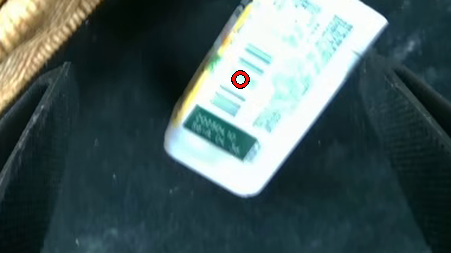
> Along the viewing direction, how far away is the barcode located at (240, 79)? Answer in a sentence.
By my estimate, the barcode located at (240, 79) is 12.8 cm from the camera.
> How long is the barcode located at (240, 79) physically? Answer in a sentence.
Along its longest axis, the barcode located at (240, 79) measures 2.4 cm.
